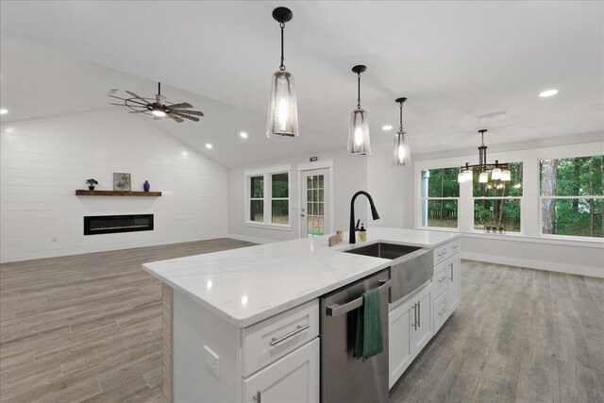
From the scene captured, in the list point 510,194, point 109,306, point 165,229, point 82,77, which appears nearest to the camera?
point 109,306

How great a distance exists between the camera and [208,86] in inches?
104

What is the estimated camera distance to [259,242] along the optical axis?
7.66 m

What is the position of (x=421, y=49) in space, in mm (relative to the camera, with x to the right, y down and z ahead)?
(894, -1138, 1965)

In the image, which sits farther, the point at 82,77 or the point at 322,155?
the point at 322,155

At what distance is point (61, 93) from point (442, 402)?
257 inches

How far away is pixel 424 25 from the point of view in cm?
169

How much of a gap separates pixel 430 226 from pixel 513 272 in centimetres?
183

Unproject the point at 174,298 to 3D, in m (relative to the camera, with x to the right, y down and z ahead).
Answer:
(-0.65, 0.49, 1.34)

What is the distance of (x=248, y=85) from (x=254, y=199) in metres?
5.62

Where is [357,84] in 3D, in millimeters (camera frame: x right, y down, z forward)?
(538, -1140, 2557)

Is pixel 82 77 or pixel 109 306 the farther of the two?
pixel 82 77

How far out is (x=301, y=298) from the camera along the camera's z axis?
103 centimetres

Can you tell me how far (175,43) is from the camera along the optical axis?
1921mm

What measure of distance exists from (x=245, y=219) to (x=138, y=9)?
682 centimetres

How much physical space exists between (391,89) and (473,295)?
2847mm

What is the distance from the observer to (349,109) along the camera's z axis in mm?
3326

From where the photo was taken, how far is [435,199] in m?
6.05

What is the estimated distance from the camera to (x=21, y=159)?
5.47 meters

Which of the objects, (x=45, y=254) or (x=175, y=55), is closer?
(x=175, y=55)

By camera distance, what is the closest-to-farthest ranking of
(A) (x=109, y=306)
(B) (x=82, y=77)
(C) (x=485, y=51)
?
(C) (x=485, y=51)
(A) (x=109, y=306)
(B) (x=82, y=77)

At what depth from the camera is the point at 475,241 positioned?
5.43 m

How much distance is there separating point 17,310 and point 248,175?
18.5 ft
